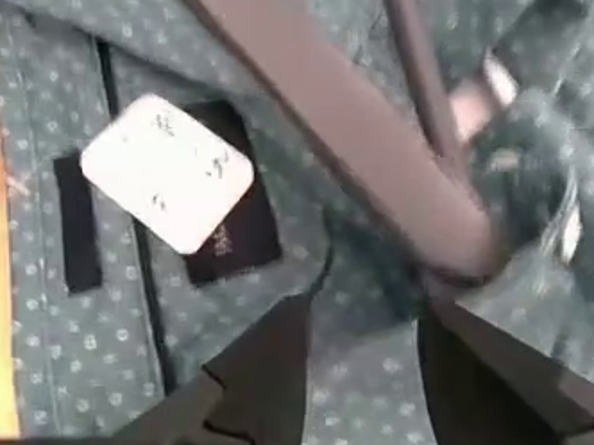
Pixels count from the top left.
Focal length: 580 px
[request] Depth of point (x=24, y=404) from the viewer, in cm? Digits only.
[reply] 18.1
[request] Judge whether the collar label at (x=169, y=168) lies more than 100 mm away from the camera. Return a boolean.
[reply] True
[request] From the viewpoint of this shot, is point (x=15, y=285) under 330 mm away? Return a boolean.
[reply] True
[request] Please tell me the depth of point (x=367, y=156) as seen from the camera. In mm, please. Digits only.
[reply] 139
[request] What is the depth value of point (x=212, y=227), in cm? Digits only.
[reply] 19.0
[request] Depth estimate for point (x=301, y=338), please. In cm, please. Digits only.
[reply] 8.6
